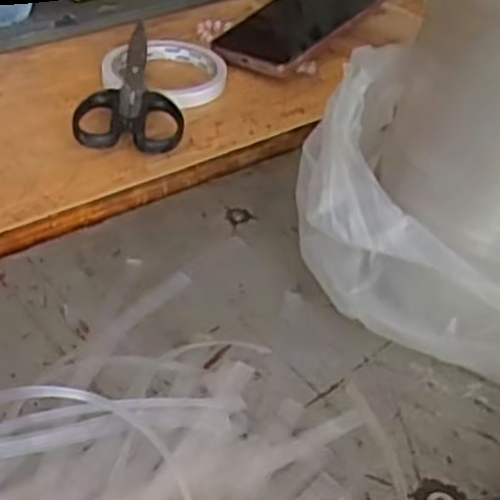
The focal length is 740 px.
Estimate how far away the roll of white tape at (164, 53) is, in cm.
58.3
